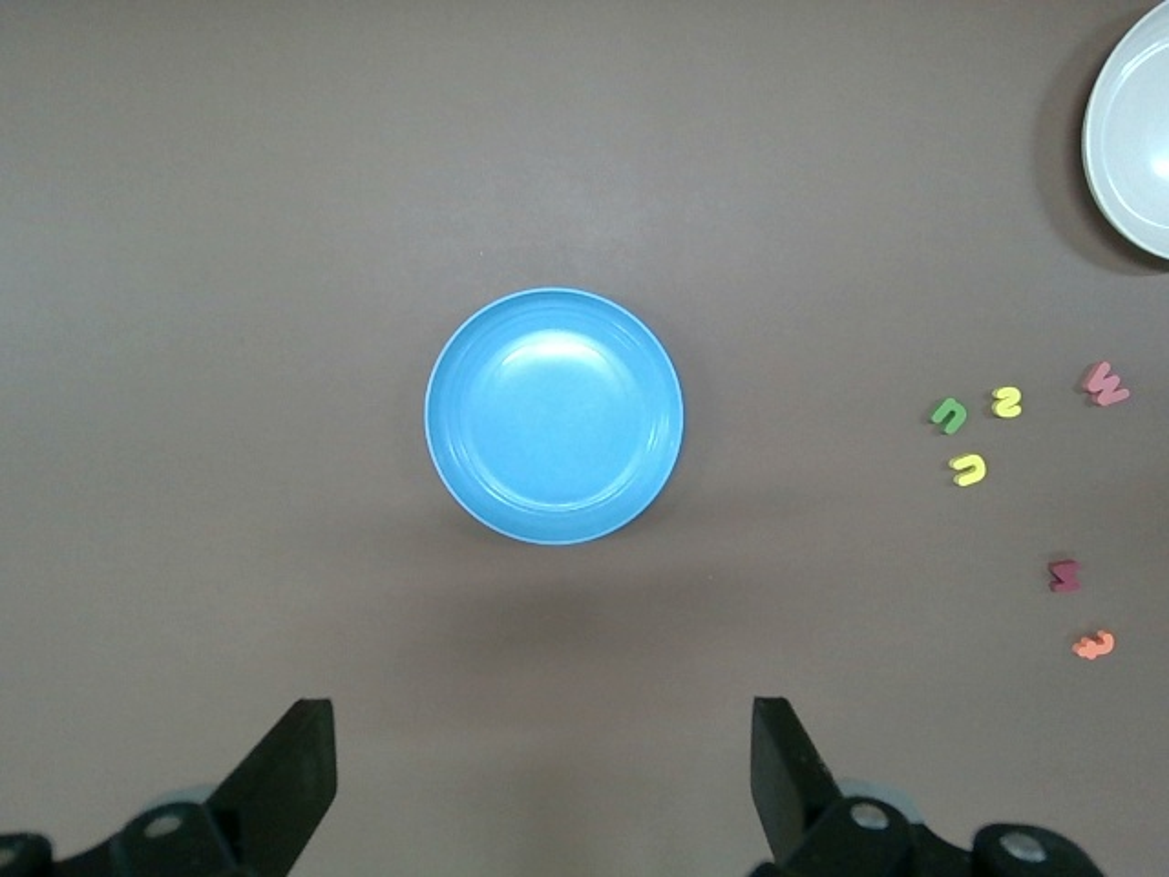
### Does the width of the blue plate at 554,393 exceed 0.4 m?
No

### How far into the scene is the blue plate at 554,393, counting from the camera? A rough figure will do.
Somewhere near 22 in.

